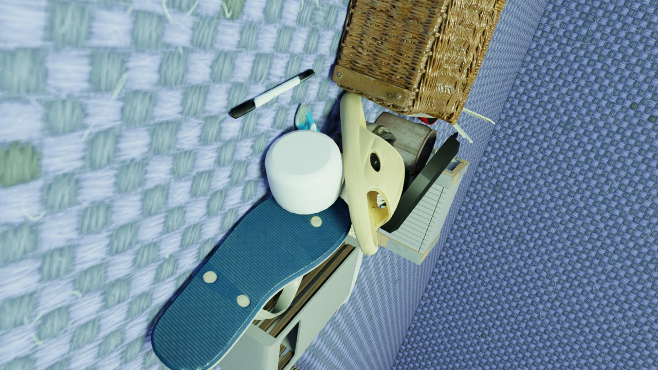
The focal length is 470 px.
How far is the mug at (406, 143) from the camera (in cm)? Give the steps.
Opposite edges: (375, 122), (432, 151)
True span parallel to the image plane ≈ 12.3 cm
Span in the image = sqrt((432 - 375)^2 + (151 - 122)^2) = 64 px
Depth = focal length * true span / span in the image = 470 * 12.3 / 64 = 90.3 cm
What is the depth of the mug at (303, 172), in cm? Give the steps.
Opposite edges: (303, 130), (303, 214)
True span parallel to the image plane ≈ 10.7 cm
Span in the image = 214 - 130 = 84 px
Depth = focal length * true span / span in the image = 470 * 10.7 / 84 = 59.9 cm
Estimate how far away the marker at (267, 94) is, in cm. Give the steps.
Opposite edges: (230, 116), (314, 71)
True span parallel to the image plane ≈ 10.8 cm
Span in the image = sqrt((314 - 230)^2 + (116 - 71)^2) = 95 px
Depth = focal length * true span / span in the image = 470 * 10.8 / 95 = 53.4 cm
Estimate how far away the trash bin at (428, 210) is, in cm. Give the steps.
Opposite edges: (380, 245), (467, 160)
True span parallel to the image plane ≈ 30.6 cm
Span in the image = sqrt((467 - 380)^2 + (245 - 160)^2) = 122 px
Depth = focal length * true span / span in the image = 470 * 30.6 / 122 = 117.9 cm
